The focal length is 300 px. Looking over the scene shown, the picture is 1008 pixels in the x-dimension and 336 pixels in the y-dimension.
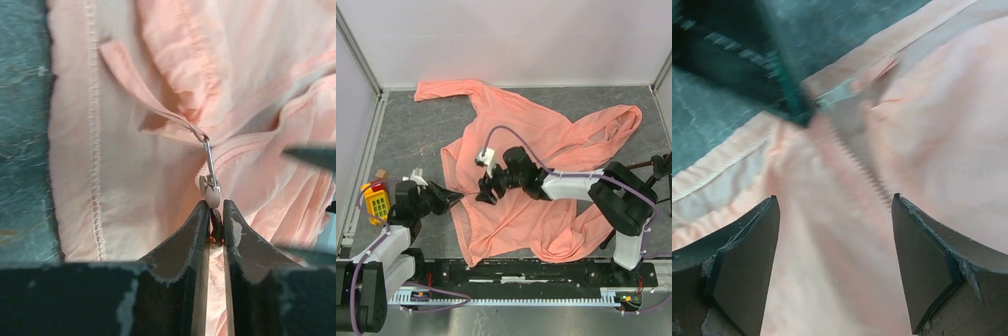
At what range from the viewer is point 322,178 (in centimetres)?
41.1

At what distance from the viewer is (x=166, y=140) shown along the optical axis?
17.9 centimetres

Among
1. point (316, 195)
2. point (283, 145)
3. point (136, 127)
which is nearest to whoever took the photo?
point (136, 127)

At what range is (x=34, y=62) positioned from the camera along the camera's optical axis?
11.9cm

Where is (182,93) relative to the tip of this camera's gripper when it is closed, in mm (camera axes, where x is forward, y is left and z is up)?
(2, 16, 56)

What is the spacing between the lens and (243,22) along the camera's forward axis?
0.682 ft

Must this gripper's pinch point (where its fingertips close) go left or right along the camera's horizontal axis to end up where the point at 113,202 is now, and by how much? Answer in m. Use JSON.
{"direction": "left", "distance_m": 0.050}

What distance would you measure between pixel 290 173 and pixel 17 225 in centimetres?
23.0

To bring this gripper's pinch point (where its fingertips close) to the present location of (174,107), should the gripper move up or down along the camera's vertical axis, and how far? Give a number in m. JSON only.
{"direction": "up", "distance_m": 0.053}

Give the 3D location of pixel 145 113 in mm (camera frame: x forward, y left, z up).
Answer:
(162, 11, 29)

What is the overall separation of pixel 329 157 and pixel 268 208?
0.129 m

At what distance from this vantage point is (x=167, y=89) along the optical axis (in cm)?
16.8

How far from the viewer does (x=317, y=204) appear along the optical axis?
16.53 inches

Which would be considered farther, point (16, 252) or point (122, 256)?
point (122, 256)

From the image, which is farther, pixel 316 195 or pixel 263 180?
pixel 316 195

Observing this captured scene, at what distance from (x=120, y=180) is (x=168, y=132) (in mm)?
39

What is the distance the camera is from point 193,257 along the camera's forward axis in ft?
0.263

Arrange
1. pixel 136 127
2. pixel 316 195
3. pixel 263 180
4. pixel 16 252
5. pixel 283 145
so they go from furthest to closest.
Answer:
pixel 316 195 → pixel 283 145 → pixel 263 180 → pixel 136 127 → pixel 16 252

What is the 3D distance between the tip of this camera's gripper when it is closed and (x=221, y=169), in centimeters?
8.3

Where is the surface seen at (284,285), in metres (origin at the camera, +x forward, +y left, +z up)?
(0.030, -0.012, -0.012)

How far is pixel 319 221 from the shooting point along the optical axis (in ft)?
1.666

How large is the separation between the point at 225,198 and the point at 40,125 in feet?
0.475

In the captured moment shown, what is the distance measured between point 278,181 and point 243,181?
0.042m

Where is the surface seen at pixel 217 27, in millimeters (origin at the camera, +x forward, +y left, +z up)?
(144, -24, 68)

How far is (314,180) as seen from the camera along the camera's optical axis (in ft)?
1.251

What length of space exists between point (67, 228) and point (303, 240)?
1.270ft
